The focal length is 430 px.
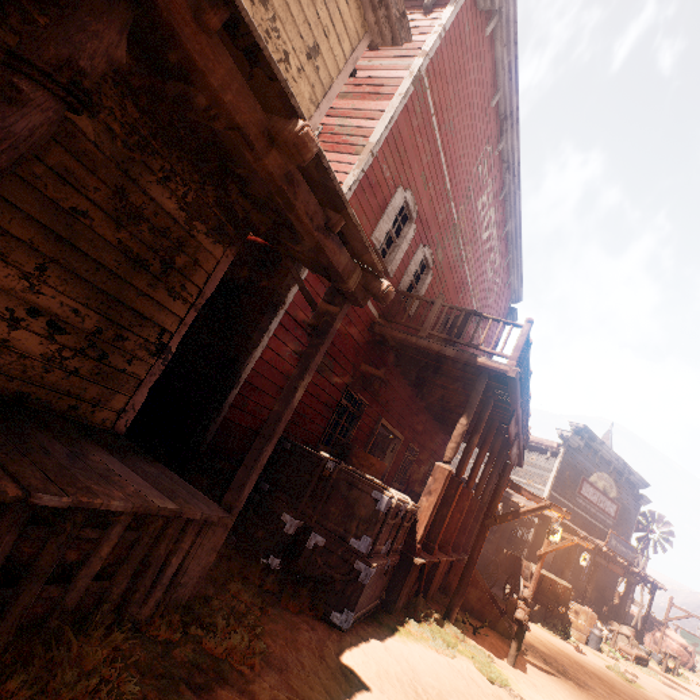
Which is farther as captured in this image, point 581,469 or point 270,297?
point 581,469

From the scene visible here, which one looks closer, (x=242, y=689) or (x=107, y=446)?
(x=242, y=689)

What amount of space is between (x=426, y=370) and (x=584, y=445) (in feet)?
54.6

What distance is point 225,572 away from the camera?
555 cm

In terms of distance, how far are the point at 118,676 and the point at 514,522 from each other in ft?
73.8

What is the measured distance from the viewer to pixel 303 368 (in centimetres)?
456

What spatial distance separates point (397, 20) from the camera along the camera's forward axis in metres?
6.40

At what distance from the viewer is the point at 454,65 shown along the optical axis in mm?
9169

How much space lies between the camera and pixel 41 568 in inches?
105

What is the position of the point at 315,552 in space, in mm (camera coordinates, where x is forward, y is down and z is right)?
(6056, 2782, -474)

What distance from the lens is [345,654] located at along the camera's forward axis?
16.6ft

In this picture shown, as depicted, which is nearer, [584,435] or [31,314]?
[31,314]

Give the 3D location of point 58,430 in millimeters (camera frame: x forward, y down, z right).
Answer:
(3857, 704, -2571)

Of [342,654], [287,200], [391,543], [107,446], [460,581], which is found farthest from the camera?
[460,581]

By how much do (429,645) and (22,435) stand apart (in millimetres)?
6475

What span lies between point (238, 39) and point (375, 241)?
6.27 m

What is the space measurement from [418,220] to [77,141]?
24.8 feet

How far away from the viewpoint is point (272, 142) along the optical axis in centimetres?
289

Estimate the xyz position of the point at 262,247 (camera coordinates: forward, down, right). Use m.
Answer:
(7.54, -1.80, -1.52)

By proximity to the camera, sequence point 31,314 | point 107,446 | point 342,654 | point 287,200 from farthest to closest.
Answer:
point 342,654 → point 107,446 → point 31,314 → point 287,200

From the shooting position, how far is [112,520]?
305cm

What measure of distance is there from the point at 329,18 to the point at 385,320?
6.05 m

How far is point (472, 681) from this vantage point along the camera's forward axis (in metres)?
6.29
